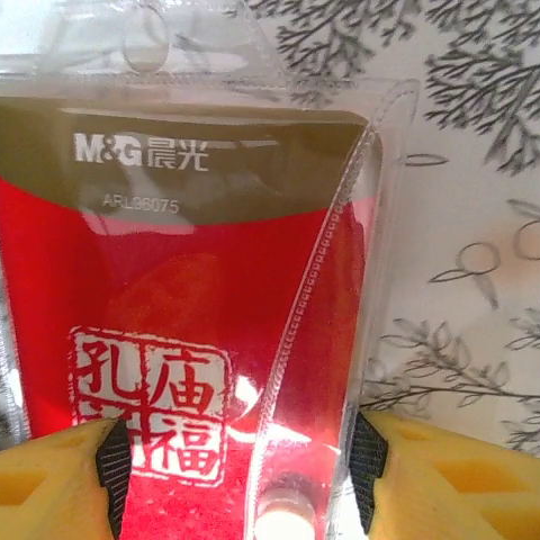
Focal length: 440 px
Compute the left/right, up/down and forward/back components of the move to the red stationery packet seen at (173, 293), in the hand frame.
Answer:
0.012 m left, 0.034 m up and 0.001 m forward
